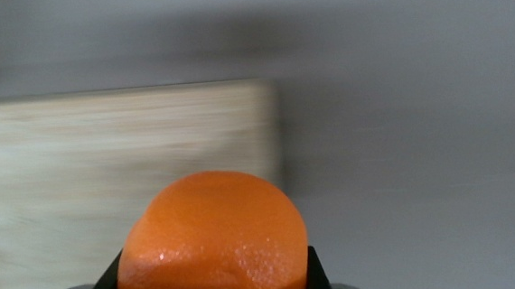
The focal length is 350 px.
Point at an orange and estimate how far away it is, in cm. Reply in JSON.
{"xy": [214, 259], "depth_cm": 11.1}
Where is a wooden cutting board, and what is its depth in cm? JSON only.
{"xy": [53, 175], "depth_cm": 23.6}
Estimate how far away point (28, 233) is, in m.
0.255
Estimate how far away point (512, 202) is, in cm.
26.0
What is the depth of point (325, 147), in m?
0.242
